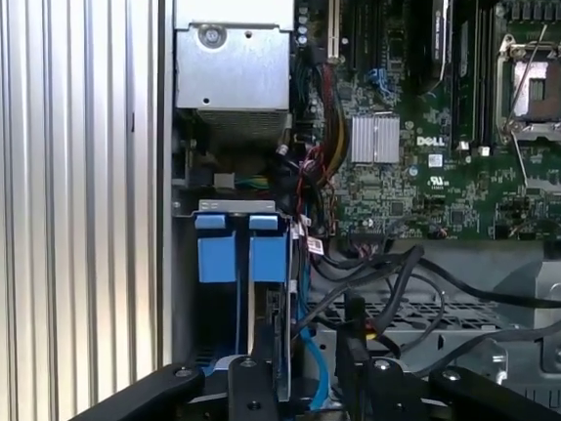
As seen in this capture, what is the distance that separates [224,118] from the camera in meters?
0.236

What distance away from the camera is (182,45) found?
213 millimetres

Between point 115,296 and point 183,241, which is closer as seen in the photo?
point 183,241

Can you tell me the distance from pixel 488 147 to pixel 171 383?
35.1cm

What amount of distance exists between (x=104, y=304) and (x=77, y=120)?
0.178 meters

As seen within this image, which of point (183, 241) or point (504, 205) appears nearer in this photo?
point (183, 241)

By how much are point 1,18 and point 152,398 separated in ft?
1.403

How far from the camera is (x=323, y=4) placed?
35.2 centimetres

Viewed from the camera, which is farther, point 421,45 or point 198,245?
point 421,45

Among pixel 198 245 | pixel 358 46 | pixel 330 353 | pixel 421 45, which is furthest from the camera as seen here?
pixel 358 46

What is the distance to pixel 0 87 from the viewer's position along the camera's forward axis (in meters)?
0.363

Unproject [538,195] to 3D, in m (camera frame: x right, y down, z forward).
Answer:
(0.249, -0.014, 0.374)

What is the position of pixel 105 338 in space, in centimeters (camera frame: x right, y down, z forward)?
(-17.1, 12.4, 36.8)

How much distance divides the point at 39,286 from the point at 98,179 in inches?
4.64

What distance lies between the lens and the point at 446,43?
0.295 metres

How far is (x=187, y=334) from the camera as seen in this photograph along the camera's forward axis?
0.269 m

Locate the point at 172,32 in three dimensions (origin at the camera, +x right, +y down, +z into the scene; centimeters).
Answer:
(-5.8, -9.5, 20.8)

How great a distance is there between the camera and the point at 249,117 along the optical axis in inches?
9.16

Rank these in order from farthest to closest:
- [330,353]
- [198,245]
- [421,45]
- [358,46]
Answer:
[358,46] → [421,45] → [330,353] → [198,245]

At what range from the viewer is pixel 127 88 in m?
0.371

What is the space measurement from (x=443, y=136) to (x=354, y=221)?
11.6cm

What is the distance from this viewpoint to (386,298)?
0.375 m

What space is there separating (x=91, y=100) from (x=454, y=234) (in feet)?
1.218
